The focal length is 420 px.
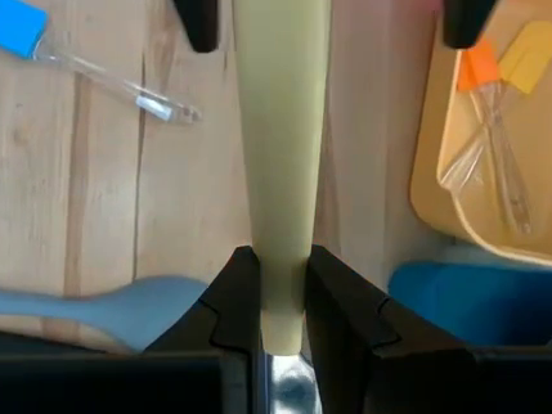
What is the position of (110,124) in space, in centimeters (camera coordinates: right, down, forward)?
(-11.1, -5.5, 27.2)

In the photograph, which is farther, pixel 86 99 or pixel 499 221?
pixel 499 221

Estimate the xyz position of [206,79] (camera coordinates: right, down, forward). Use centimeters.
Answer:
(-4.8, -8.8, 28.5)

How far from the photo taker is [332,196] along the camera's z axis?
0.303 m

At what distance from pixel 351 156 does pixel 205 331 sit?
25.6cm

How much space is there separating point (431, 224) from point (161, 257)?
0.187 m

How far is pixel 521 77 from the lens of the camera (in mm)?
322

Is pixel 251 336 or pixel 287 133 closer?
pixel 251 336

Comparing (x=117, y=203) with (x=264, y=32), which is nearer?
(x=264, y=32)

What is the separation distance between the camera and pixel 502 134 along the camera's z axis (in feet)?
1.062

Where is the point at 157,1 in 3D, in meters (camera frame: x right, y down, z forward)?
(-0.081, -0.140, 0.278)

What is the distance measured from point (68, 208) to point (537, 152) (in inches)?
13.45

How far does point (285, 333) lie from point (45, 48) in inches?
10.18

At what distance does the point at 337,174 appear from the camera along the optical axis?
0.995 ft

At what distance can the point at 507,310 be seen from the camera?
325mm

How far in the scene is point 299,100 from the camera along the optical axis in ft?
0.272

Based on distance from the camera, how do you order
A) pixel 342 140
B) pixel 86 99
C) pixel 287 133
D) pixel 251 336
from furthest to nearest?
pixel 342 140 → pixel 86 99 → pixel 287 133 → pixel 251 336

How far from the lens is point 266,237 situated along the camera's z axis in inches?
3.75

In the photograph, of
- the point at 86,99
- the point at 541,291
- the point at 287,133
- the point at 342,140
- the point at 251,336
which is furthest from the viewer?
the point at 541,291

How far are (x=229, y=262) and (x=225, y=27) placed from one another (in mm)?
240

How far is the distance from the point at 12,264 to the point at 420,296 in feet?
0.905

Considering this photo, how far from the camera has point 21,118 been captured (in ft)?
0.853

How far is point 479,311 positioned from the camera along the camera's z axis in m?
0.321
